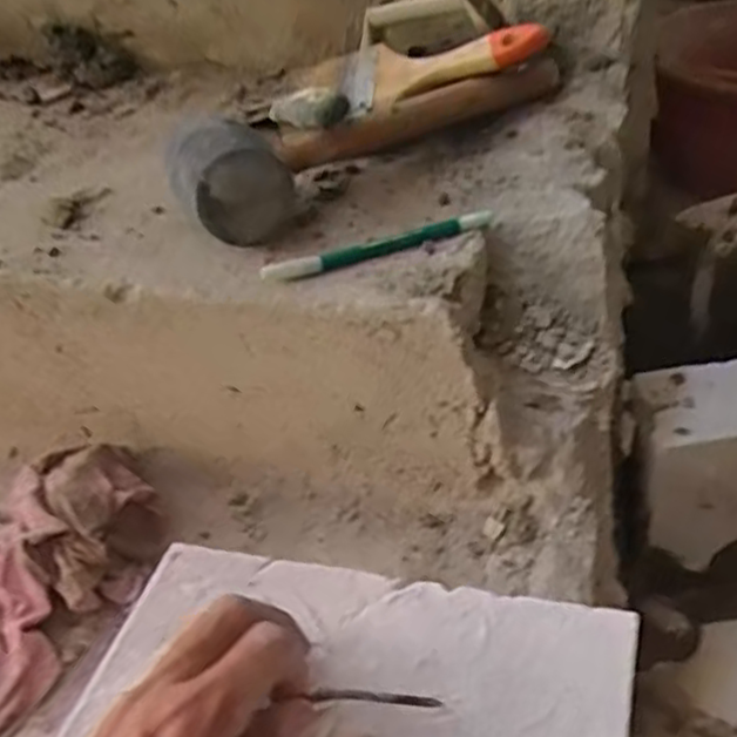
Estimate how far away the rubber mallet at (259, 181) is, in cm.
59.7
